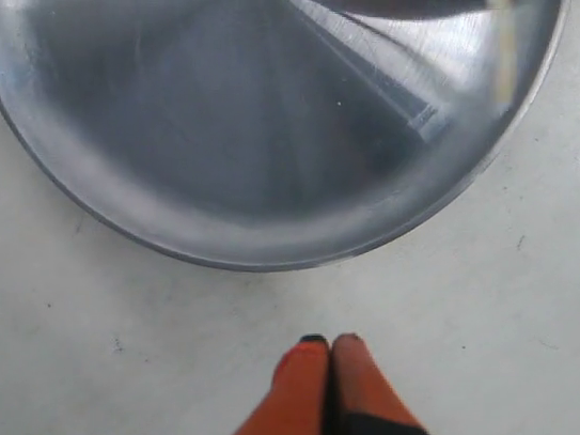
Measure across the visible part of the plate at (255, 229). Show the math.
Physical span ≈ 22.5 cm
Opposite edges: (16, 135), (504, 135)
Span in pixels = 504 - 16 = 488 px
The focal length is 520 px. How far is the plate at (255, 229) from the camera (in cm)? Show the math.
Distance from the camera = focal length · physical span / span in pixels = 520 · 22.5 / 488 = 24.0 cm
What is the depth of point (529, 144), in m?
0.24
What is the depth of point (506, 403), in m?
0.26
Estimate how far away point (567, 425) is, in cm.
26.2
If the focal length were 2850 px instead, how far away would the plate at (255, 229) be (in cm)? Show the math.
Distance from the camera = focal length · physical span / span in pixels = 2850 · 22.5 / 488 = 131.4 cm
